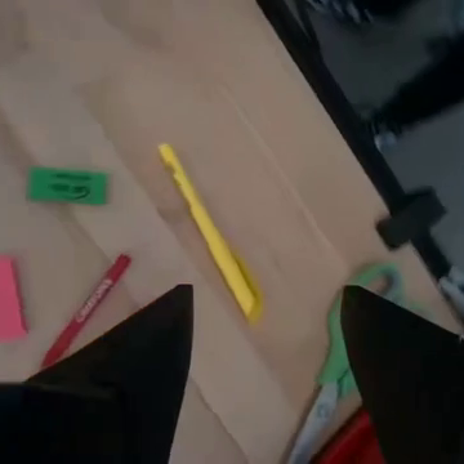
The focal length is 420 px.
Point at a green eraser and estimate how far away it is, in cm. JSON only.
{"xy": [68, 187], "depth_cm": 26.6}
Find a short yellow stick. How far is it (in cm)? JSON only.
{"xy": [210, 232], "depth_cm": 28.4}
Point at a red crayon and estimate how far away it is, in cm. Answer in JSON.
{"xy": [87, 309], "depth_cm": 26.5}
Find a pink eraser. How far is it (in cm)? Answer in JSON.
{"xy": [0, 297], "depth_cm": 25.2}
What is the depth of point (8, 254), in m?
0.259
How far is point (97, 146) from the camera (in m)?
0.278
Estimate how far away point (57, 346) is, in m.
0.261
